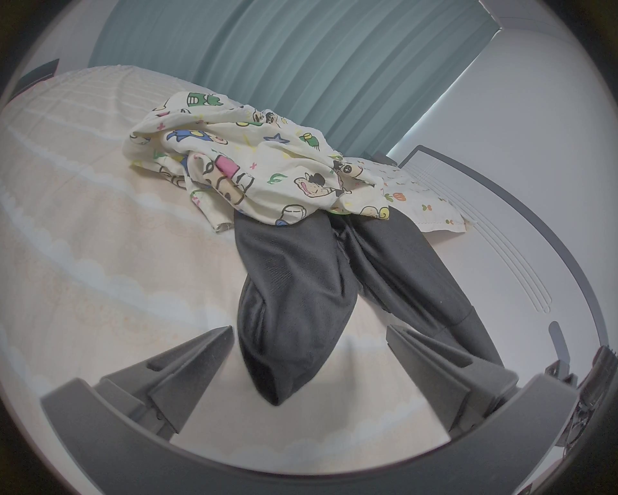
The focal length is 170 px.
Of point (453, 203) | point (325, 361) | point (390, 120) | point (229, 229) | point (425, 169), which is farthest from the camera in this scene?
point (390, 120)

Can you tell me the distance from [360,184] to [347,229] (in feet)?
0.21

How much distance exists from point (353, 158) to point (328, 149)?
2.418ft

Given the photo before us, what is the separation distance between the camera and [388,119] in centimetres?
105.9

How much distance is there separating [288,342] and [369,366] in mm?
88

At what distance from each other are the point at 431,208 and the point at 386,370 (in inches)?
23.26

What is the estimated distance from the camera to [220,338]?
0.240ft

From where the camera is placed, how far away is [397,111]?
3.308ft

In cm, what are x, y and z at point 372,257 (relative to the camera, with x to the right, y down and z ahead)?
(7.2, 1.2, 17.9)

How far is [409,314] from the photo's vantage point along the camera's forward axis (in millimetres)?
154

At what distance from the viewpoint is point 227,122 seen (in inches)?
5.37

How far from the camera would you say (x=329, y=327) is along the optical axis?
0.12 meters

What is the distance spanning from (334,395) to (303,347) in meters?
0.04

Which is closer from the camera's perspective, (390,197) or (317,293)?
(317,293)

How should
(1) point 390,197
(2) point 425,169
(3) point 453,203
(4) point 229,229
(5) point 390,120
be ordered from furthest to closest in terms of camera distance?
1. (5) point 390,120
2. (2) point 425,169
3. (3) point 453,203
4. (1) point 390,197
5. (4) point 229,229

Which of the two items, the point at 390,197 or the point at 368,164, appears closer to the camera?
the point at 390,197

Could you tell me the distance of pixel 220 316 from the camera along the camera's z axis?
0.09 m

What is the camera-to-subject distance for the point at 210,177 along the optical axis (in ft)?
0.35

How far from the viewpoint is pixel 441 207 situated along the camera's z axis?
523mm

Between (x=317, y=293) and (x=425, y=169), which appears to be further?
(x=425, y=169)

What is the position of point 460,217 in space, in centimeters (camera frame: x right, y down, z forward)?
(61.6, -12.0, 52.2)

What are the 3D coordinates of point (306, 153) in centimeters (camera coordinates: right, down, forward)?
(-0.2, -9.8, 16.0)

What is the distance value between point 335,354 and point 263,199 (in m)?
0.14
